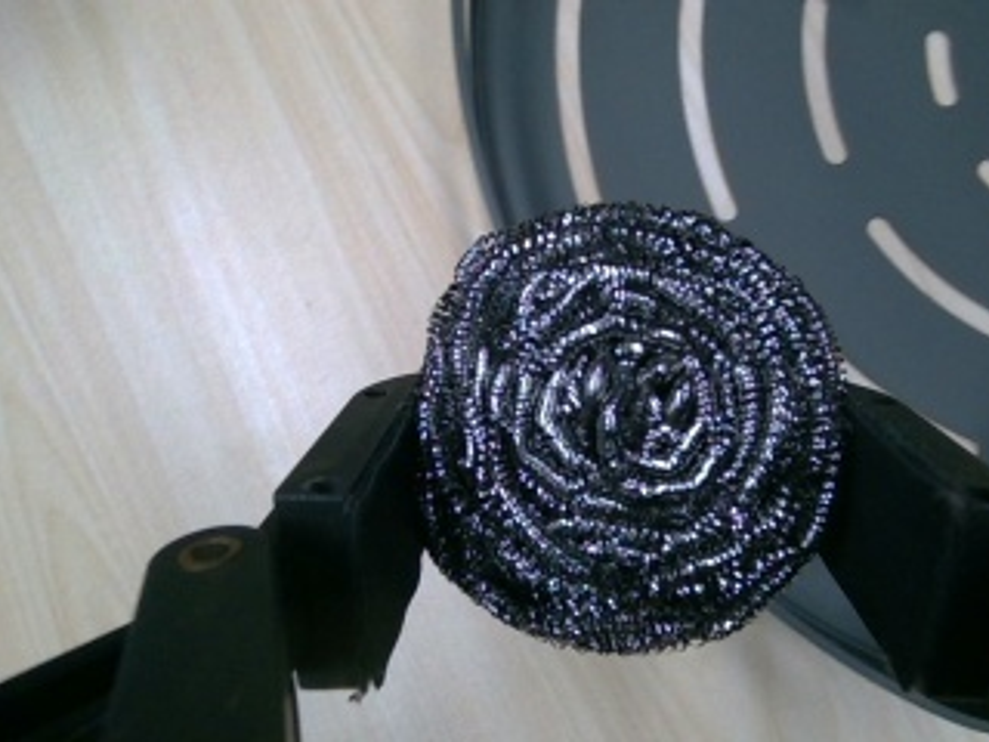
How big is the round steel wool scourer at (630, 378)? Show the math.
Physical span ~ 4.7 cm
Opposite edges: (630, 205), (630, 650)
Span in the image = 650 - 205 = 445 px
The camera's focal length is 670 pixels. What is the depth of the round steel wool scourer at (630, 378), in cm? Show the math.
Distance = focal length * physical span / span in the image = 670 * 4.7 / 445 = 7.1 cm
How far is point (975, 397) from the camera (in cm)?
20.6
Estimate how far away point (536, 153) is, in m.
0.214
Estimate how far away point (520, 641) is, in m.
0.208
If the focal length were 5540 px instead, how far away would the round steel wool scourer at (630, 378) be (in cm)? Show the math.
Distance = focal length * physical span / span in the image = 5540 * 4.7 / 445 = 58.5 cm
